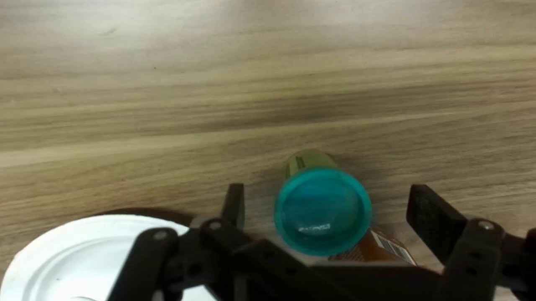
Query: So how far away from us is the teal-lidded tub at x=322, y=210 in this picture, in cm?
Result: 16.5
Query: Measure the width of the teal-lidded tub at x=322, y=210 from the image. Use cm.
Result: 5.2
